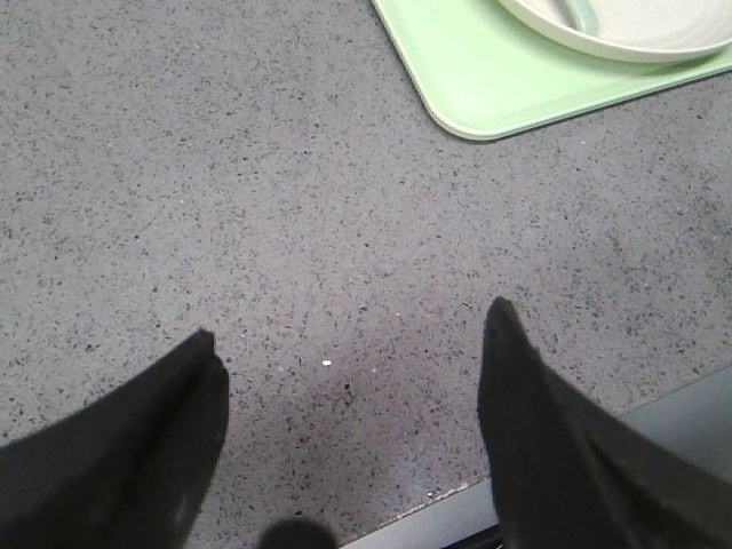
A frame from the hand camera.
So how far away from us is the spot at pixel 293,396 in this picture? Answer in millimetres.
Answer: Approximately 274 millimetres.
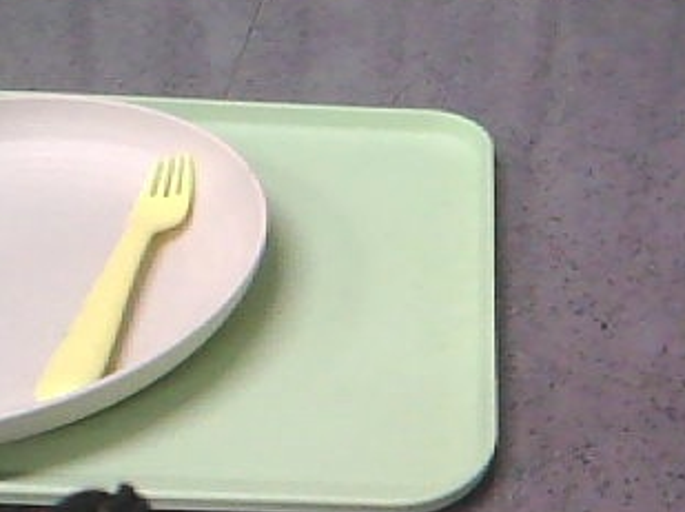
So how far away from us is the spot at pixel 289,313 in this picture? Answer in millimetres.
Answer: Approximately 445 millimetres.
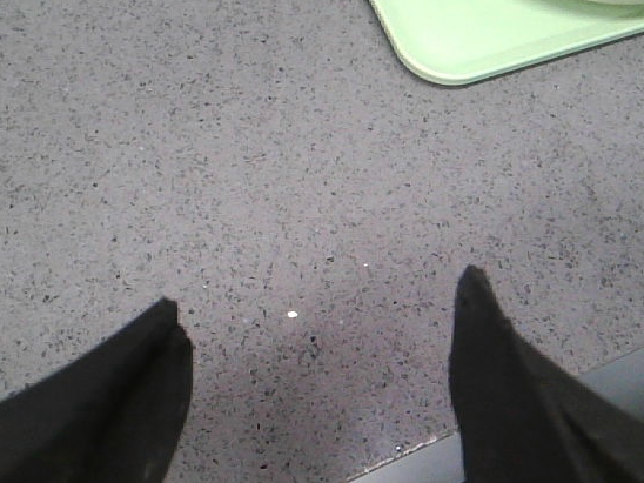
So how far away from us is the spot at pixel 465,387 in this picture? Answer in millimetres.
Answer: Approximately 111 millimetres.
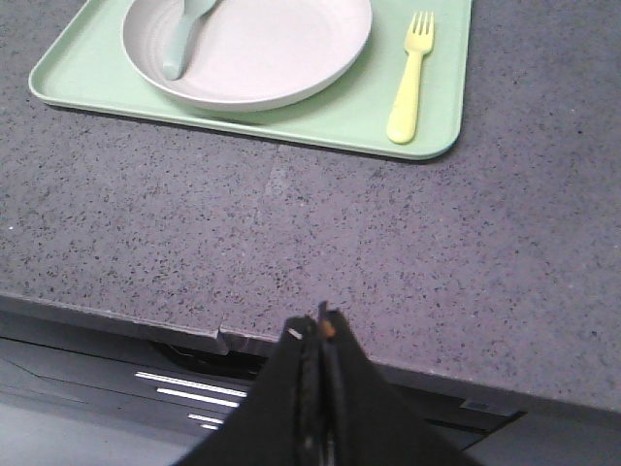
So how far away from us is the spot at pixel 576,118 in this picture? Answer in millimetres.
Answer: Approximately 393 millimetres.
